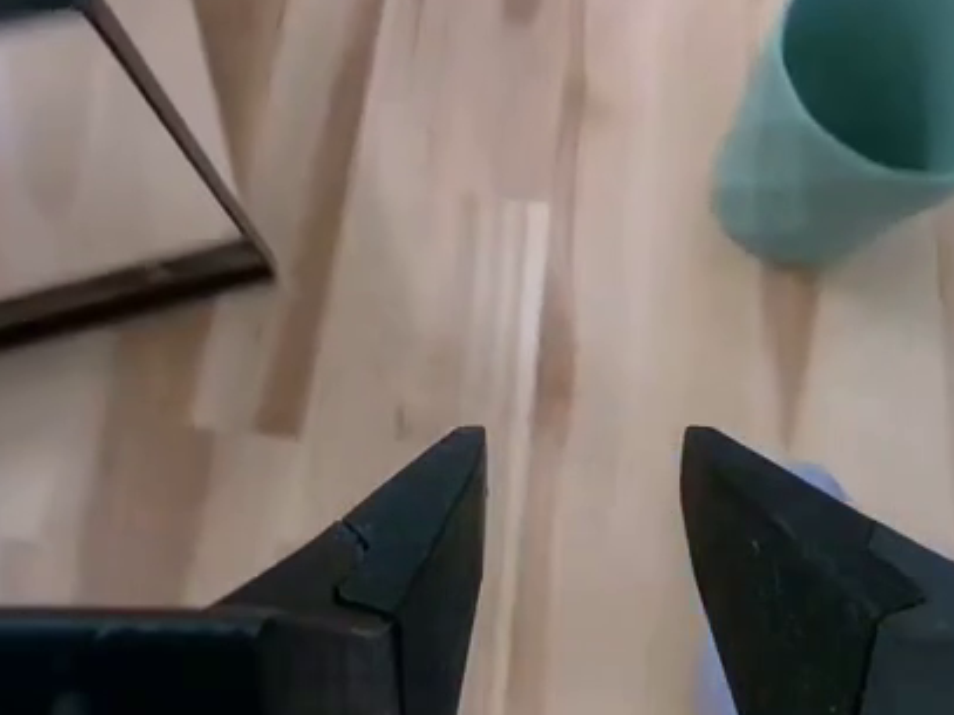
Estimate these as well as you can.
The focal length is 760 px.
Which way should a virtual pan shift the view, left or right, so that the green mug seen at <891, 109> drifts toward the centre?
A. right B. left
=> A
Sliding the camera sideways to centre the green mug seen at <891, 109>, which way should it move, left or right?
A. left B. right
=> B
